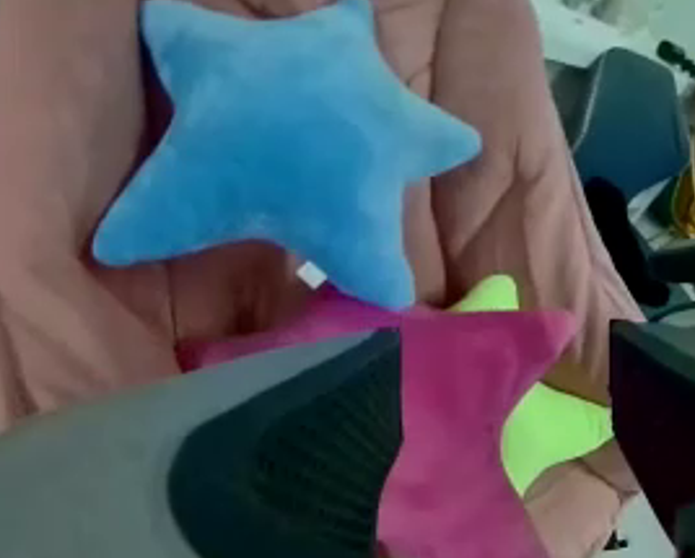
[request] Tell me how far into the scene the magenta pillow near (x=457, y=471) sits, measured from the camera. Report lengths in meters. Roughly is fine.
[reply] about 0.27 m
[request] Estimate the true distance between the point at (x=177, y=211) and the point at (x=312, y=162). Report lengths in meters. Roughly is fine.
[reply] about 0.11 m
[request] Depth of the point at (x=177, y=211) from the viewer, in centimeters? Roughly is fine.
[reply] about 30 cm
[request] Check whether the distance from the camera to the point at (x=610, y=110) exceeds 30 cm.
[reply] yes
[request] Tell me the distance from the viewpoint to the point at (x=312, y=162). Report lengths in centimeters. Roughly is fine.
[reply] about 29 cm
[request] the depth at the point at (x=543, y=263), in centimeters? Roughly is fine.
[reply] about 46 cm
